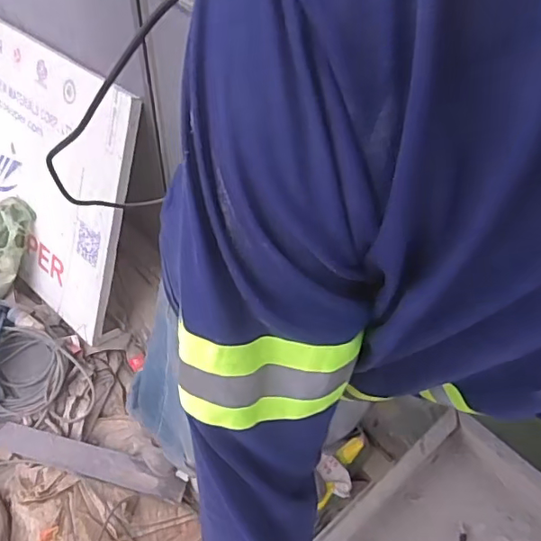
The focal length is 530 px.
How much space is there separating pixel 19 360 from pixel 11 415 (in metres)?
0.162

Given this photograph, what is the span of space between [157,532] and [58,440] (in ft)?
1.293

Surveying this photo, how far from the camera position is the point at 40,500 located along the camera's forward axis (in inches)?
50.28

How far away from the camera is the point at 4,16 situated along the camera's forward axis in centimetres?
153.5

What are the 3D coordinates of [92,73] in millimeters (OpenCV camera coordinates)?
(-424, -457, 1265)

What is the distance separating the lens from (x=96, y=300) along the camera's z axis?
1.472m

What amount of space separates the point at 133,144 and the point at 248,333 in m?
1.165

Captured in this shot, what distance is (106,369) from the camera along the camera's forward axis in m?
1.569

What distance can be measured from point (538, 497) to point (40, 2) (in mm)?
1587

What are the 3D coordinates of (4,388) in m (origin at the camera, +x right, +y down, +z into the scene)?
(-0.771, 0.339, 1.410)

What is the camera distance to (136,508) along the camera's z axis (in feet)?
4.052

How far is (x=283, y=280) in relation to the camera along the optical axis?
0.209 meters

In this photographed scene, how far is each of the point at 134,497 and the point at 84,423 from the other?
304 mm

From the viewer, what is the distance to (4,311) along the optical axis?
5.024 feet

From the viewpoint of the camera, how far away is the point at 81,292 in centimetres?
150.8

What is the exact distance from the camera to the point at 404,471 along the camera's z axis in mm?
627

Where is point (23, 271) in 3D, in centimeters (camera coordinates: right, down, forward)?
(-81.0, 0.2, 165.3)

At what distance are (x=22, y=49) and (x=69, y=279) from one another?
24.89 inches
